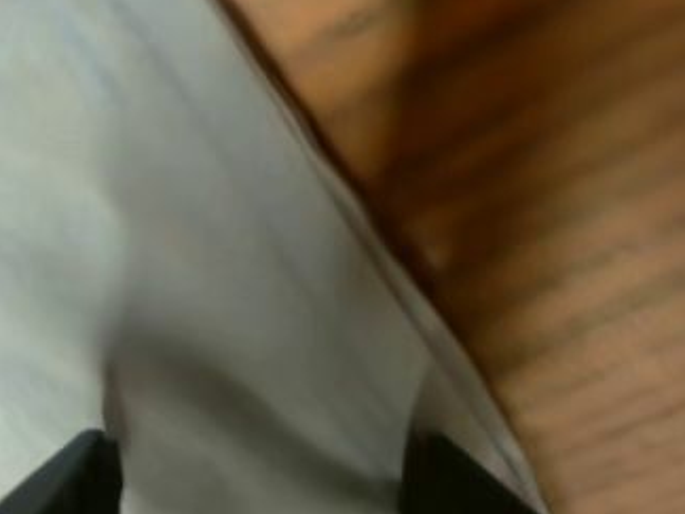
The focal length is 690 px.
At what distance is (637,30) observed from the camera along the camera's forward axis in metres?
0.075

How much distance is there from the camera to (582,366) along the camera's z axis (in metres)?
0.097

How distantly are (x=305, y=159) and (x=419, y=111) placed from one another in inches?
0.59

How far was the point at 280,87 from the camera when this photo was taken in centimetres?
8.1

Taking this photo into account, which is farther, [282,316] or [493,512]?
[282,316]

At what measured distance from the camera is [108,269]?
0.095m

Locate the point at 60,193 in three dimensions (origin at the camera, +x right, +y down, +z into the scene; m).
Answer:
(-0.039, -0.009, 0.090)

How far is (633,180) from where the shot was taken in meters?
0.084

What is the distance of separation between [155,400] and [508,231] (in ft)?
0.185

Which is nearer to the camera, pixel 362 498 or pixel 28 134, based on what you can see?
pixel 28 134

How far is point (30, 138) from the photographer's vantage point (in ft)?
0.282

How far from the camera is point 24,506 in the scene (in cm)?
6.7

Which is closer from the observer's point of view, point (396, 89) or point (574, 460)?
point (396, 89)

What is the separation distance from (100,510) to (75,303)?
30mm

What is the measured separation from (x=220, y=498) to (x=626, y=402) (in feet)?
0.200

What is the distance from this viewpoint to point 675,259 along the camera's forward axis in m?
0.088

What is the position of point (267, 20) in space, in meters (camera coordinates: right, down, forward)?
(-0.009, -0.027, 0.077)

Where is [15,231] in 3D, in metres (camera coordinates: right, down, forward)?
(-0.047, -0.004, 0.093)

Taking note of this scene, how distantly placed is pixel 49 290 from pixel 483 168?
0.063 m

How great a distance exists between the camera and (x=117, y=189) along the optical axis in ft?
0.291

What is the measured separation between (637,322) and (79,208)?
0.246 feet
